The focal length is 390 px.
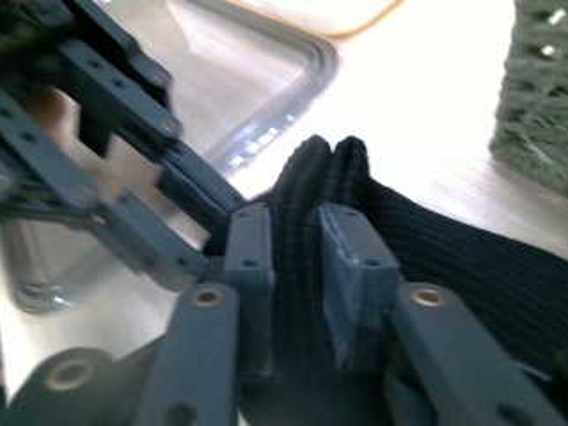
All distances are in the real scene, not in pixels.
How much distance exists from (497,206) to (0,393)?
319 mm

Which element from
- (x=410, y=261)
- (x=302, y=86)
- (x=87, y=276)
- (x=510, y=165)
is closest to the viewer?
(x=410, y=261)

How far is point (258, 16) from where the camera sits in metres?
0.246

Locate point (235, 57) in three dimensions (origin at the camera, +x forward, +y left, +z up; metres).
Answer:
(0.233, 0.030, 0.095)

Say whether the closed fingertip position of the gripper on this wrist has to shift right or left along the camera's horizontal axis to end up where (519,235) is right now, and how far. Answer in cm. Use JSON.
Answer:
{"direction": "right", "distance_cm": 7.2}

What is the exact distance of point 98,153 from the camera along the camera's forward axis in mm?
175

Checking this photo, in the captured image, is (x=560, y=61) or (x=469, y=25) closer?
(x=560, y=61)

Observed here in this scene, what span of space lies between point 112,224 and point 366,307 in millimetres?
85

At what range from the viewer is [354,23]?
20.4 centimetres

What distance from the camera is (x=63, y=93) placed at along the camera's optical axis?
142mm

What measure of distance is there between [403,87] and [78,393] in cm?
16.9

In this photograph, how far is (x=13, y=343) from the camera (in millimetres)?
167

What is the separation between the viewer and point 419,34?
0.191 meters

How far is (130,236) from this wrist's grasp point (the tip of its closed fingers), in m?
0.050

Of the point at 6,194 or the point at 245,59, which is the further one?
the point at 245,59

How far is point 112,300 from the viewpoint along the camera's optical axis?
16.3 cm

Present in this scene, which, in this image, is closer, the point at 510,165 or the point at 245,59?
the point at 510,165

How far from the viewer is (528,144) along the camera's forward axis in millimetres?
125

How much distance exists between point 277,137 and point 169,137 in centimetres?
5.8

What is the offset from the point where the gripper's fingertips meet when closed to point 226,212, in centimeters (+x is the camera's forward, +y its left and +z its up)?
(2.5, 2.3, 0.6)

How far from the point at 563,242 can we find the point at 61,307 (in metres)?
0.195

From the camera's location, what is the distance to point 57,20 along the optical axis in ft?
0.424

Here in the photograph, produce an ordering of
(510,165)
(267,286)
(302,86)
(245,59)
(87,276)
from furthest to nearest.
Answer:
(245,59), (302,86), (87,276), (510,165), (267,286)

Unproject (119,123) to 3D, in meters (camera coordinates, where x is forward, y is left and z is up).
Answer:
(0.146, 0.064, 0.035)

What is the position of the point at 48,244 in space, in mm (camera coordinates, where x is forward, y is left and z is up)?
(194, 123, -16)

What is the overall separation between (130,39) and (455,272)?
0.138 metres

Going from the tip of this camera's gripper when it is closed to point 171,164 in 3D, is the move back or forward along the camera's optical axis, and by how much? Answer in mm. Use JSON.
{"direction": "forward", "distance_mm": 29}
